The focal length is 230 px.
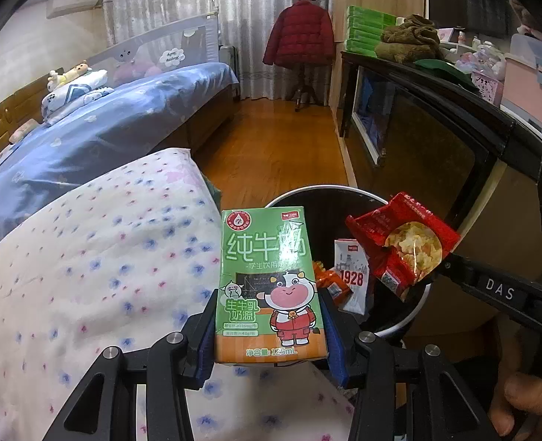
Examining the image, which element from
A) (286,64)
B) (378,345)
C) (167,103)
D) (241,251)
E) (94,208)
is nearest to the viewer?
(378,345)

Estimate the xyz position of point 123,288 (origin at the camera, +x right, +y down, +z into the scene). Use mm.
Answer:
(-127, 56, 161)

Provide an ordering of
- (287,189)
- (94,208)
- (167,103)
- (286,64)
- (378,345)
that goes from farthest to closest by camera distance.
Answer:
(286,64)
(287,189)
(167,103)
(94,208)
(378,345)

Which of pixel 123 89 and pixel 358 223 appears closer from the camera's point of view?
pixel 358 223

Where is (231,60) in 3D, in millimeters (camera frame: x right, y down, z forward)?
(-376, -1561, 1794)

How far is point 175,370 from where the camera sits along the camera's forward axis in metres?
0.057

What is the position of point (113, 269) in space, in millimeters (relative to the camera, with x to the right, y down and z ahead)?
(-149, 43, 175)

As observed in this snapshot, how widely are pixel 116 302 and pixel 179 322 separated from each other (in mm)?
64

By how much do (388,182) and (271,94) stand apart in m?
2.131

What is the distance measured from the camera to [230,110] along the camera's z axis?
64.98 inches

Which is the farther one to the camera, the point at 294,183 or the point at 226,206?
the point at 294,183

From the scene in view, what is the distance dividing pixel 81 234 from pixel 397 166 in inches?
23.51

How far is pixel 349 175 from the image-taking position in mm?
1074

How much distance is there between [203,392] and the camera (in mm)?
109

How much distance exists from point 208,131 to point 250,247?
1.403m

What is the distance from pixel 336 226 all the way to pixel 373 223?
160mm

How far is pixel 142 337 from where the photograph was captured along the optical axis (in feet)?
0.436

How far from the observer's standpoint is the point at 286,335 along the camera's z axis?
0.084 meters

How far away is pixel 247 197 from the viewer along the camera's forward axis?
1.013 metres

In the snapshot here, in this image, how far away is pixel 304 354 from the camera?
7.8 centimetres

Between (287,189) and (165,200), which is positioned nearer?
(165,200)

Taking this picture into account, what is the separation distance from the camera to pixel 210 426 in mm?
92

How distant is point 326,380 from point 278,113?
6.711 ft
